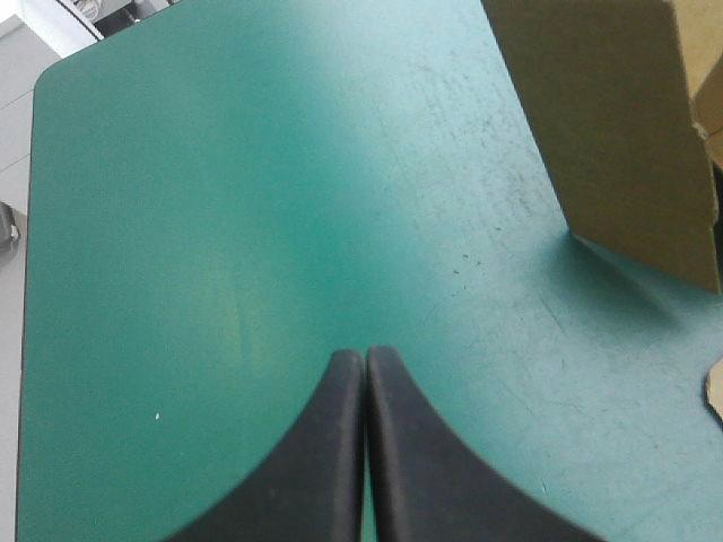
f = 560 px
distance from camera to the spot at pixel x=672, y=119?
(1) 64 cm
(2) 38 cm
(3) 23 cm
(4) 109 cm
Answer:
3
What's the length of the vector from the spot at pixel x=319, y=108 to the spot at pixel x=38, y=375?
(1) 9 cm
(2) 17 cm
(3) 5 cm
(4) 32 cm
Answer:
4
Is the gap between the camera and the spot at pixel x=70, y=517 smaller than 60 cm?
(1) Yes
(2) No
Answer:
1
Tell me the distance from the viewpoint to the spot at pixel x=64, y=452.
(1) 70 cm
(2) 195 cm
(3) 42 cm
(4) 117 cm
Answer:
3
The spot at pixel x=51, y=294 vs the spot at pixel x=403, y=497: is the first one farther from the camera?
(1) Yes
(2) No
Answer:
1
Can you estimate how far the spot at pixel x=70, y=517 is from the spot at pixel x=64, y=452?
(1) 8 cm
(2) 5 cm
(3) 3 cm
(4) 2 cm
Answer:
2
